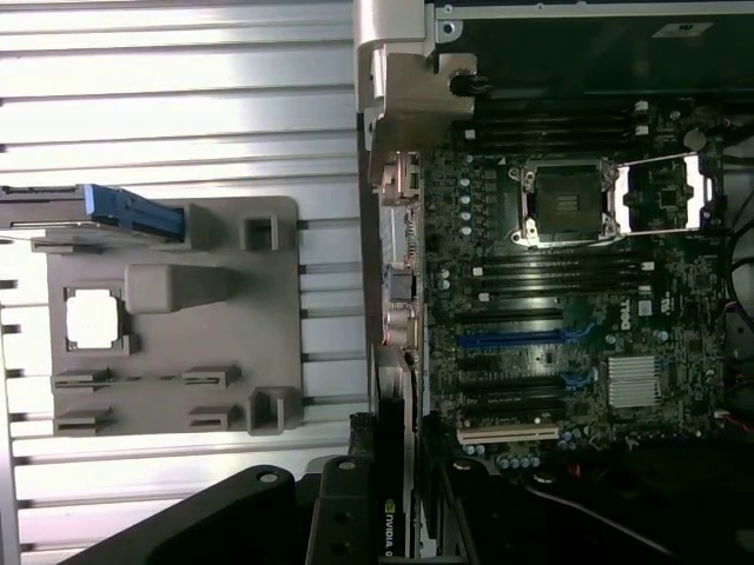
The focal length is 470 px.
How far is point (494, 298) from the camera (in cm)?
39.7
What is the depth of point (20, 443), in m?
0.42
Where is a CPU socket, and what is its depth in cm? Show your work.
Position in the image: (567, 193)
Edges: (520, 204), (613, 202)
Apparent size = √((613 − 520)² + (204 − 202)²) = 93 px
True size ≈ 8.1 cm
Distance from the camera = focal length × true size ÷ apparent size = 470 × 8.1 ÷ 93 = 40.9 cm
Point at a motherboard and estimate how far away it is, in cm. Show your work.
Position in the image: (571, 220)
Edges: (569, 107), (573, 450)
Apparent size = √((573 − 569)² + (450 − 107)²) = 343 px
True size ≈ 29.7 cm
Distance from the camera = focal length × true size ÷ apparent size = 470 × 29.7 ÷ 343 = 40.7 cm
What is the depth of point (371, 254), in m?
0.40
